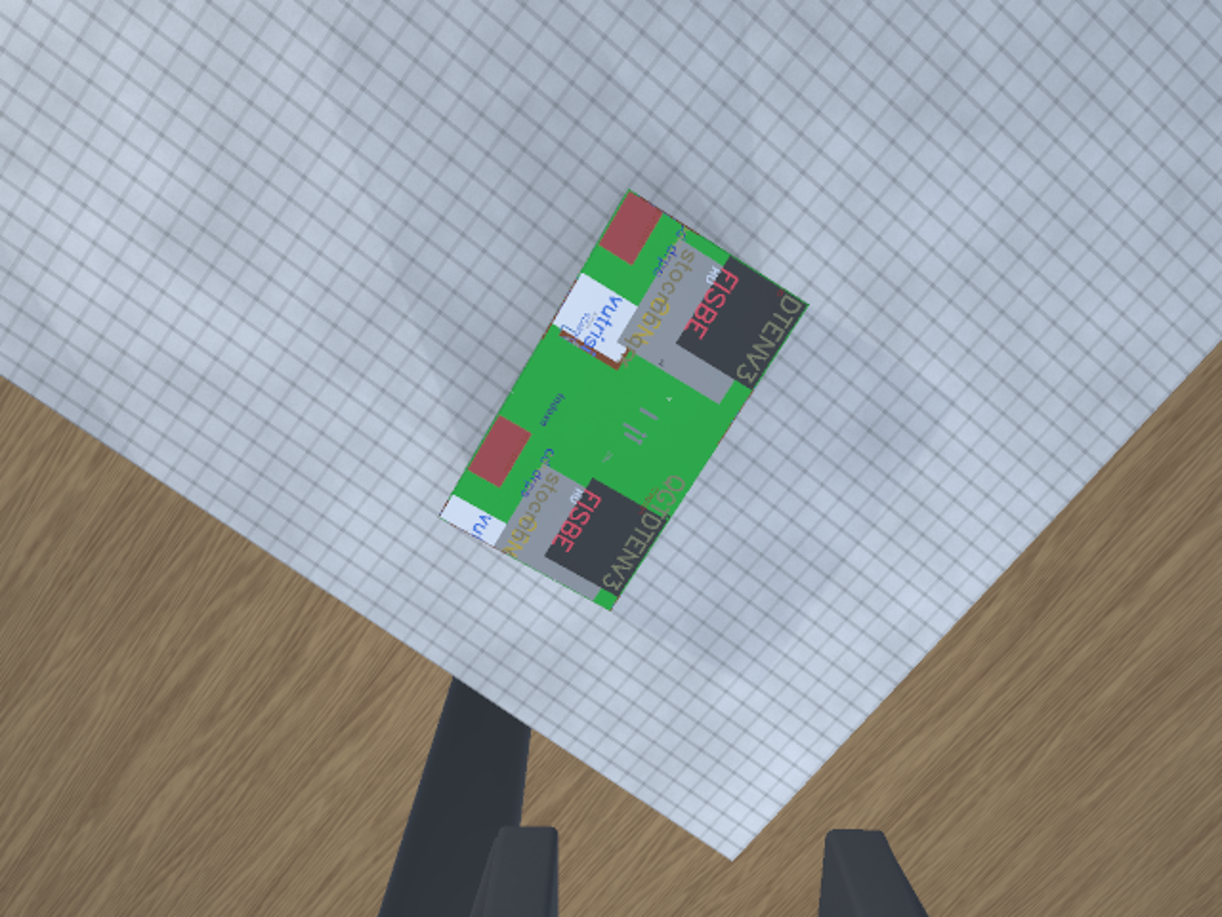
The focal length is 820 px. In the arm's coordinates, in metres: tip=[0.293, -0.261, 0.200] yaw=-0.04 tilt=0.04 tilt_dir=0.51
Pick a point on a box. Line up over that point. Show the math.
Box: pixel (621, 402)
Where the gripper would land: (613, 427)
Error right in the image ≈ 0.004 m
Error up in the image ≈ 0.011 m
Image right, in the arm's axes = (cos(yaw), sin(yaw)) = (cos(-0.04), sin(-0.04)) = (0.999, -0.040)
Image up, in the arm's axes = (-sin(yaw), cos(yaw)) = (0.040, 0.999)
Move = error right × image right + error up × image up = 0.004 × (0.999, -0.040) + 0.011 × (0.040, 0.999) = (0.004, 0.011) m
Goal = tip + move = (0.293, -0.261) + (0.004, 0.011) = (0.297, -0.250) m
Distance to move = √(0.004² + 0.011²) = 0.012 m
Lined up before moving (within 0.02 m)? 0.012 < 0.02, so yes
